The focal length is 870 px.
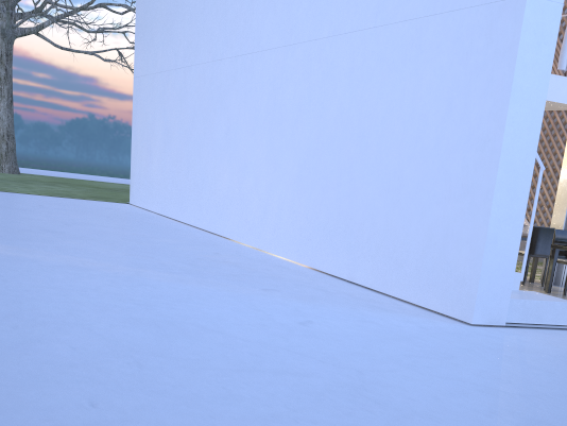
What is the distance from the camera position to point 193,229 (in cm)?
826

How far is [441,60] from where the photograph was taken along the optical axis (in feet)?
15.4

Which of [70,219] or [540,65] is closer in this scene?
[540,65]

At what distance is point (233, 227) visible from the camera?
296 inches

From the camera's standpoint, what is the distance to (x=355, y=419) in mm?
2240

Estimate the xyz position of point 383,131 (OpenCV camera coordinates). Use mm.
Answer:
(558, -422, 5191)

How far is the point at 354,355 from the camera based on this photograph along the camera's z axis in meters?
3.12

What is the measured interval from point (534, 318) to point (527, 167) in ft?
2.39

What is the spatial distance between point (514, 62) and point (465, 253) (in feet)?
2.72

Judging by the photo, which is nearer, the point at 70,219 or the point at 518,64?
the point at 518,64

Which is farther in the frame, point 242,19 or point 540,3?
point 242,19

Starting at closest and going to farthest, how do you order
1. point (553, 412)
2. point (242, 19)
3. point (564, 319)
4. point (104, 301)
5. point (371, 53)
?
1. point (553, 412)
2. point (104, 301)
3. point (564, 319)
4. point (371, 53)
5. point (242, 19)

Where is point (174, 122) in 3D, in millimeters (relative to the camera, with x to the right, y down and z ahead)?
(-1060, -815, 9382)

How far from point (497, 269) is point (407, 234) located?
0.75m

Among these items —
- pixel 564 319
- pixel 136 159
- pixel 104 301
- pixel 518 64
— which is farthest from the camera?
pixel 136 159

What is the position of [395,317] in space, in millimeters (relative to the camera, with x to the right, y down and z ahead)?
(528, 474, 4182)

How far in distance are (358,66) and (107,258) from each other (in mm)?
1828

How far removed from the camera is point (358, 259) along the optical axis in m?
5.33

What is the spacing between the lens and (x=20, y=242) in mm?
5611

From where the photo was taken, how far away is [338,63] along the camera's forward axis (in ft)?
19.2

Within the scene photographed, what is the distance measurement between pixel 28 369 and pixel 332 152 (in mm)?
3607

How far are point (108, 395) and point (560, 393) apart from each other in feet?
4.90

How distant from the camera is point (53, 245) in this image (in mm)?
5636
